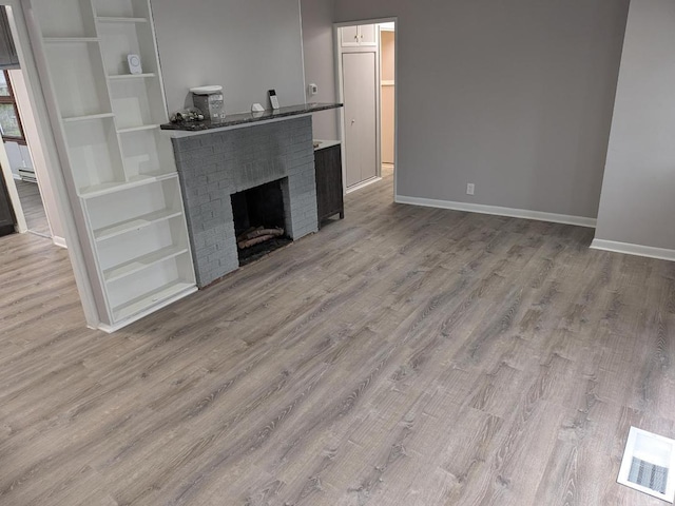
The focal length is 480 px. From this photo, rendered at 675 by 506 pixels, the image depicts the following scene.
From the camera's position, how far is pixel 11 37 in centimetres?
409

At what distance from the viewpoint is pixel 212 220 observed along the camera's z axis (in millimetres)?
3855

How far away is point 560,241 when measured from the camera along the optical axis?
450 cm

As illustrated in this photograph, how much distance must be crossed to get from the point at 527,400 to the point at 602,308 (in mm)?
1232

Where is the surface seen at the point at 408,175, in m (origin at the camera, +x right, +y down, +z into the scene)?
(0.86, -0.93, 5.82)

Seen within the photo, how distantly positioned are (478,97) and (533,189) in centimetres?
112

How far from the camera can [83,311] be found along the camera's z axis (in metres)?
3.51

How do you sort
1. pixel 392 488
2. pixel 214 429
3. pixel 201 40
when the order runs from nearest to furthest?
pixel 392 488 < pixel 214 429 < pixel 201 40

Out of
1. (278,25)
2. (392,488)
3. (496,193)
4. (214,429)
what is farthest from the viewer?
(496,193)

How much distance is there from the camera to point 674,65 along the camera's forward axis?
358 centimetres

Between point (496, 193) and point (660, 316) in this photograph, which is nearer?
point (660, 316)

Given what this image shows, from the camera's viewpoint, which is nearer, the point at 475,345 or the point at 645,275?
the point at 475,345

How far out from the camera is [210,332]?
3.24 meters

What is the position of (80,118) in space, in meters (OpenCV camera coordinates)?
(-1.55, -0.81, 2.93)

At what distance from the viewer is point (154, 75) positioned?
3314mm

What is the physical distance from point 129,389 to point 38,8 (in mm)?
2205

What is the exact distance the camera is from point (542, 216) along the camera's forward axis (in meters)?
5.09

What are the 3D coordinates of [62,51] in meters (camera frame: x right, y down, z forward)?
(-1.66, -1.22, 2.93)

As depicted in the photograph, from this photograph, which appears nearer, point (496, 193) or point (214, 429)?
point (214, 429)

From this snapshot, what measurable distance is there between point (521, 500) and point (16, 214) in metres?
5.58

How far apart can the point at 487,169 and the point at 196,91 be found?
3.17 meters

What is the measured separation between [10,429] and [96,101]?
78.6 inches

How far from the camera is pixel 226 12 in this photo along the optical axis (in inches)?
150
